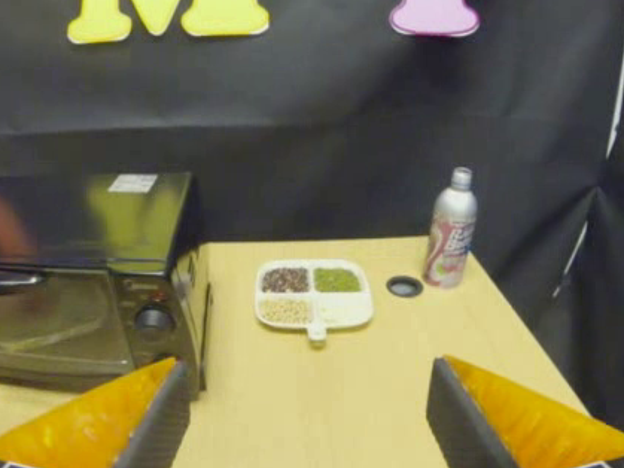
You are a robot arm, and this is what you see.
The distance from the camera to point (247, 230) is 0.88 m.
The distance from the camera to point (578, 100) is 0.80 m.
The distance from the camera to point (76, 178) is 0.55 m.
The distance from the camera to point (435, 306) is 0.65 m.
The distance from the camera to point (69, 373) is 0.44 m.
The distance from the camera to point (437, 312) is 0.63 m.
